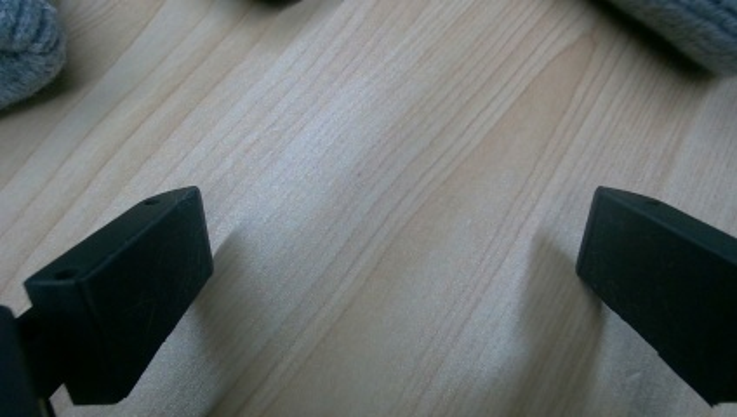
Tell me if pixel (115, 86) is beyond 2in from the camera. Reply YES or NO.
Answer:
YES
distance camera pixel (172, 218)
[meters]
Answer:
0.071m.
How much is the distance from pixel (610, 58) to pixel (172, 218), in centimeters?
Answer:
They're about 13.8cm apart.
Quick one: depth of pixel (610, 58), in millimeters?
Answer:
Roughly 123mm from the viewpoint.
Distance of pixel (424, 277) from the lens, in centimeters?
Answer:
About 9.5cm.
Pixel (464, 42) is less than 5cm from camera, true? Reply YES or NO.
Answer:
NO
